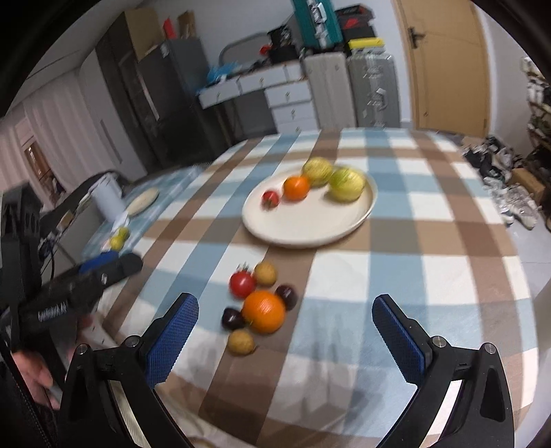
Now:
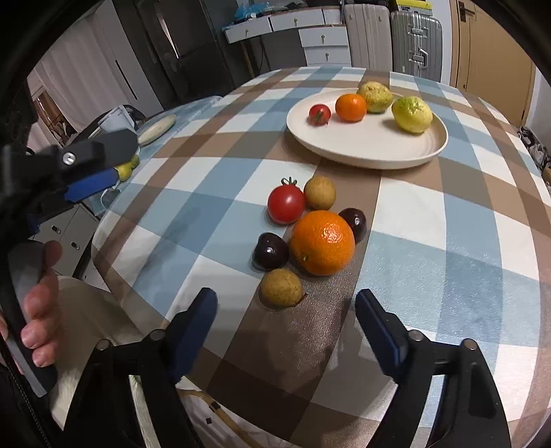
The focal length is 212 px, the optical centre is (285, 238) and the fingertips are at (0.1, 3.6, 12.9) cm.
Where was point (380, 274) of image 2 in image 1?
[310, 328]
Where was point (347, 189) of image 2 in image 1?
[288, 267]
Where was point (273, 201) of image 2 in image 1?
[232, 283]
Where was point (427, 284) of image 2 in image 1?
[348, 330]
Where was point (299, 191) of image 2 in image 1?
[249, 275]
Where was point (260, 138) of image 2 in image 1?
[226, 224]
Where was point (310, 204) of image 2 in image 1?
[258, 283]
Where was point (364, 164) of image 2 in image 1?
[300, 246]
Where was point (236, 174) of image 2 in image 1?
[209, 258]
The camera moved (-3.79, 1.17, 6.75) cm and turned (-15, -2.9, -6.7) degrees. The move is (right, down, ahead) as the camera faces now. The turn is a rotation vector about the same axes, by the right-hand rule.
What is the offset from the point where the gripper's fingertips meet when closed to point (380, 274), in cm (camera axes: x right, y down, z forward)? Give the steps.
In image 1: (310, 328)
Lens distortion: too large to triangulate
Depth by eye ~ 13.0 cm
Right of the camera ~ 6.4 cm
Down from the camera ~ 2.4 cm
From the fingertips = (right, down, depth) - fingertips = (6.4, 2.4, 13.0) - (0.1, 3.6, 12.9) = (6.3, -1.2, 0.1) cm
Between the fingers? no
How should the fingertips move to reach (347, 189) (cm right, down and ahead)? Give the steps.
In image 1: (288, 267)
Lens distortion: too large to triangulate
Depth by eye ~ 17.6 cm
Right of the camera ~ 5.5 cm
Down from the camera ~ -4.3 cm
From the fingertips = (right, down, depth) - fingertips = (5.5, -4.3, 17.6) - (0.1, 3.6, 12.9) = (5.4, -7.9, 4.7) cm
Between the fingers? no
